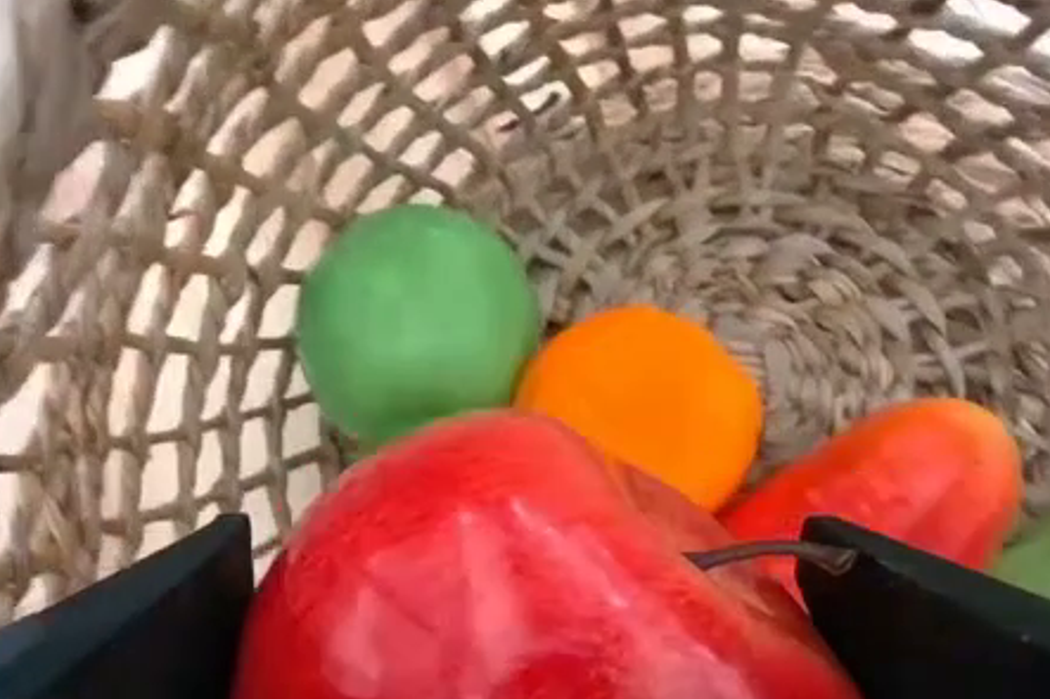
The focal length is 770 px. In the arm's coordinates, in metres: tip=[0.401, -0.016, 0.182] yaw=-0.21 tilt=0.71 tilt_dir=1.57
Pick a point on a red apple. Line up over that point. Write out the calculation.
Red apple: pixel (532, 657)
Where the gripper would land: (540, 542)
Error right in the image: about 0.001 m
Error up in the image: about -0.016 m
Image right, in the arm's axes = (cos(yaw), sin(yaw)) = (cos(-0.21), sin(-0.21)) = (0.978, -0.208)
Image up, in the arm's axes = (-sin(yaw), cos(yaw)) = (0.208, 0.978)
Move = error right * image right + error up * image up = 0.001 * (0.978, -0.208) + (-0.016) * (0.208, 0.978) = (-0.002, -0.016) m
New position = tip + move = (0.401, -0.016) + (-0.002, -0.016) = (0.399, -0.032) m
Distance to move = sqrt((-0.002)^2 + (-0.016)^2) = 0.016 m
Lined up to begin with (within 0.02 m)? 0.016 < 0.02, so yes
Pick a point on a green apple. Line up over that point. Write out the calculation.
Green apple: pixel (415, 318)
Where the gripper would land: (540, 542)
Error right in the image: about -0.043 m
Error up in the image: about 0.083 m
Image right, in the arm's axes = (cos(yaw), sin(yaw)) = (cos(-0.21), sin(-0.21)) = (0.978, -0.208)
Image up, in the arm's axes = (-sin(yaw), cos(yaw)) = (0.208, 0.978)
Move = error right * image right + error up * image up = -0.043 * (0.978, -0.208) + 0.083 * (0.208, 0.978) = (-0.025, 0.090) m
New position = tip + move = (0.401, -0.016) + (-0.025, 0.090) = (0.376, 0.074) m
Distance to move = sqrt((-0.025)^2 + 0.090^2) = 0.093 m
Lined up to begin with (within 0.02 m)? 0.093 >= 0.02, so no
